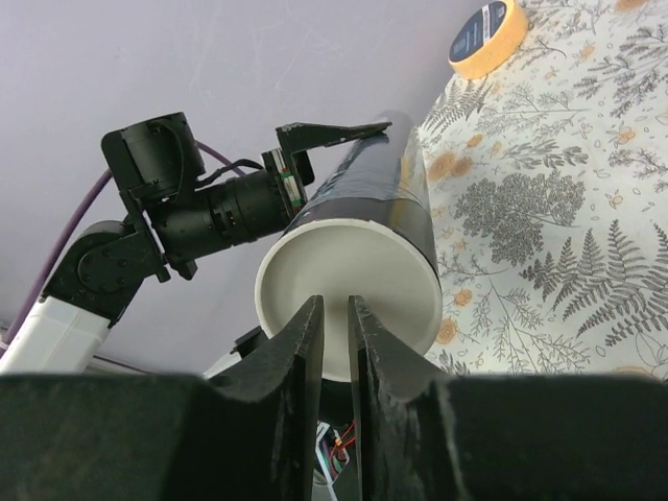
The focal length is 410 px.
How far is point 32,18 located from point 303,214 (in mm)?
566

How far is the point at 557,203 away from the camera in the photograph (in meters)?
0.380

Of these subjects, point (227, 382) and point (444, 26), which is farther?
point (444, 26)

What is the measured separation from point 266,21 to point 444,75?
0.304m

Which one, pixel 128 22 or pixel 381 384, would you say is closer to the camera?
pixel 381 384

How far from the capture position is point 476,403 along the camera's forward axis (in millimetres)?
32

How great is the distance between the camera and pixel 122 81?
55.0 cm

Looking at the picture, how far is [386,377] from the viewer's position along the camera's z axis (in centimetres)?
7.5

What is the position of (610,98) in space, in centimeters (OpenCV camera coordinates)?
(26.0, -15.0, 38.7)

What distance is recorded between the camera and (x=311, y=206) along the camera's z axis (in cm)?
16.2

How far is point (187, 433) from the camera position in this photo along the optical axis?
0.032 m

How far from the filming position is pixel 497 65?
0.554 metres

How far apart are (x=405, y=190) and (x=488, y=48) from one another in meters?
0.467

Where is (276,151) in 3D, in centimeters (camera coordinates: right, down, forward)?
(-4.7, -7.8, 31.1)

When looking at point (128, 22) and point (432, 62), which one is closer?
point (128, 22)

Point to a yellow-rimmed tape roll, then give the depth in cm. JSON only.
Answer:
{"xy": [487, 37], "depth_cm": 54.1}

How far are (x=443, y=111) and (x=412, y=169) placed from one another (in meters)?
0.444

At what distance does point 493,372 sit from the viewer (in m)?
0.355
